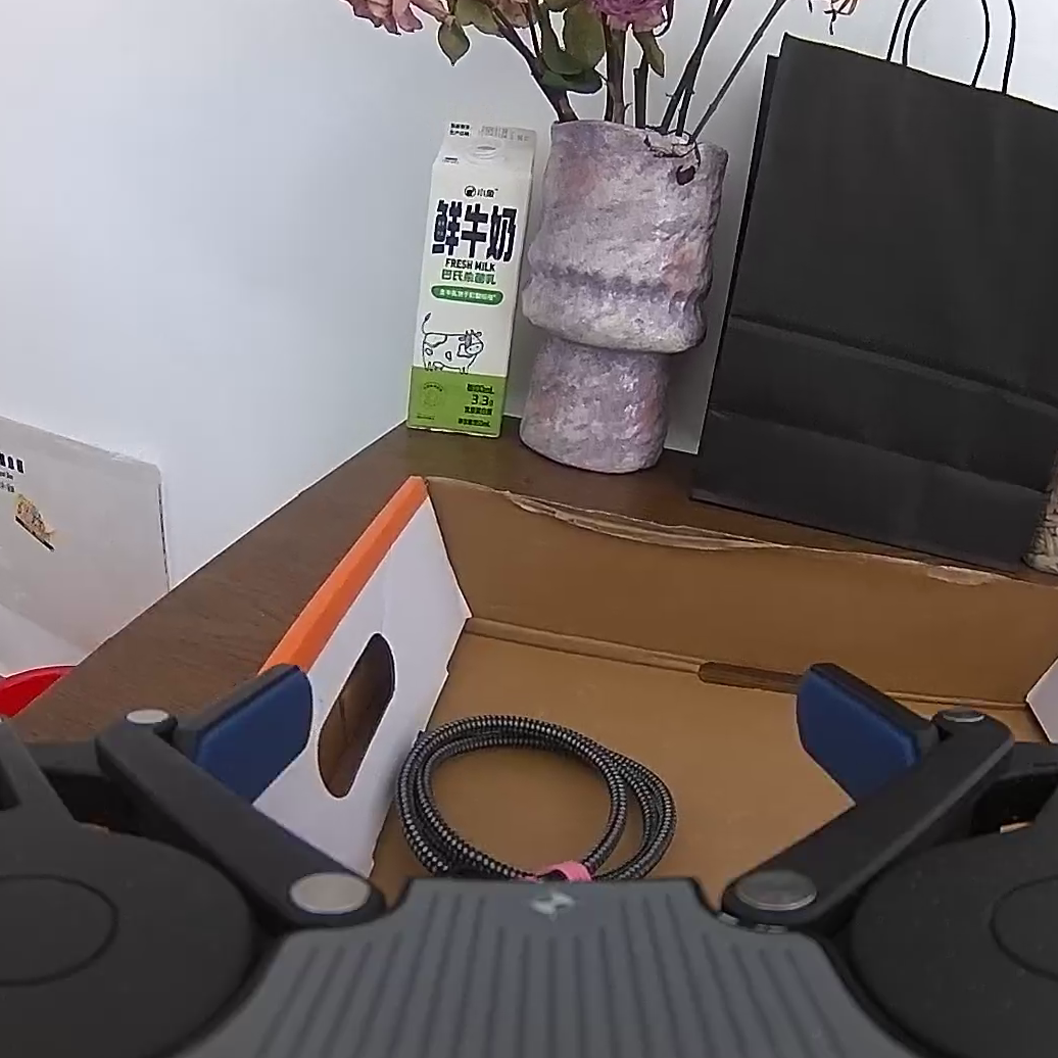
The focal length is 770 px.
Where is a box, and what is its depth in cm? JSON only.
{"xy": [485, 170], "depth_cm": 50.9}
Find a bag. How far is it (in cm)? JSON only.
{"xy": [927, 225], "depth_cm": 43.9}
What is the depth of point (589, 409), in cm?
53.6
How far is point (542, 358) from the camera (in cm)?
55.0
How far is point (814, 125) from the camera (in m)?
0.440
